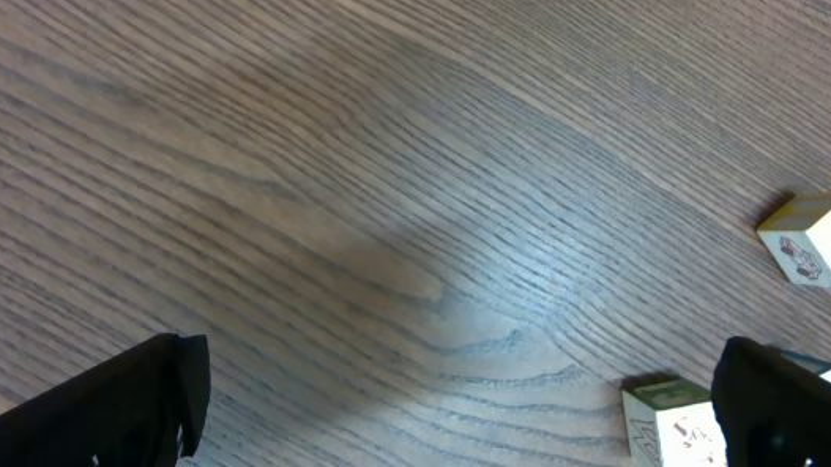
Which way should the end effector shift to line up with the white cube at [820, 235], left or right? Right.
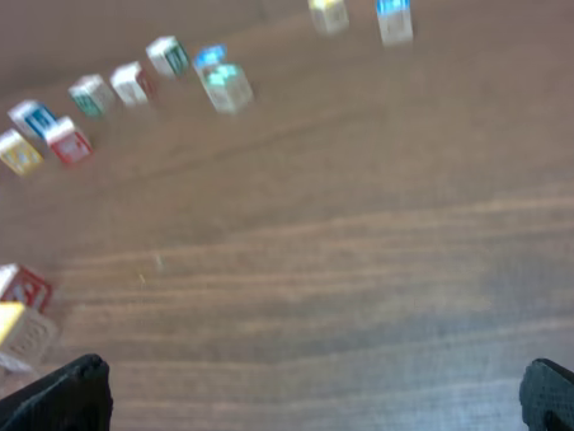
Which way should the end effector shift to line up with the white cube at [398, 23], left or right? Right.
